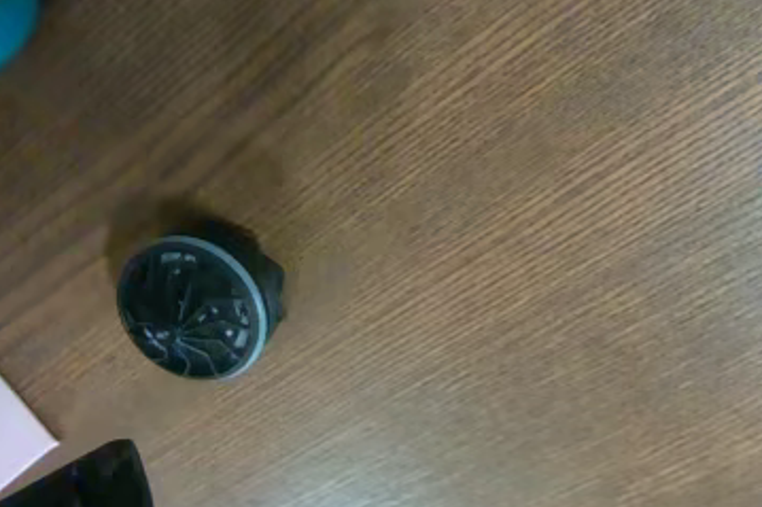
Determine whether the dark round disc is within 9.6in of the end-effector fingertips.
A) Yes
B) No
A
